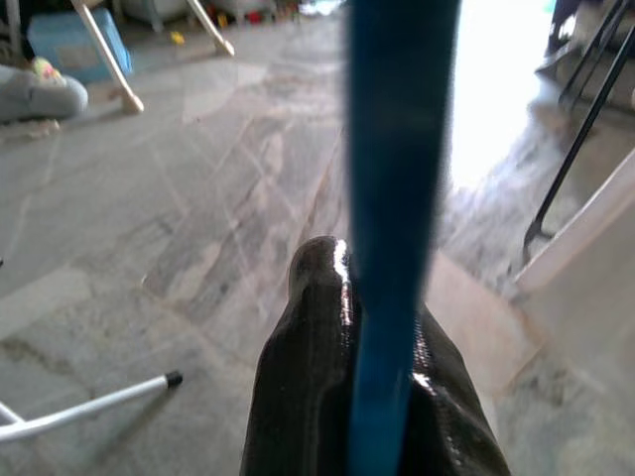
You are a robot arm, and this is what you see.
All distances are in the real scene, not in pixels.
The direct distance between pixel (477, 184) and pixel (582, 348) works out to 51.6 cm.
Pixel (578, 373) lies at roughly 81.2 cm from the camera.
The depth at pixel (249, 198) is 110.6 cm.
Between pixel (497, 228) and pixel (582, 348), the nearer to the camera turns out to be pixel (582, 348).
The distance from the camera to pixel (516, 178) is 119.2 cm.
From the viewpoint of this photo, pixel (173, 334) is 84.5 cm away.
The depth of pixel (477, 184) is 117.2 cm.
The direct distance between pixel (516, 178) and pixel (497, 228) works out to 23.2 cm.
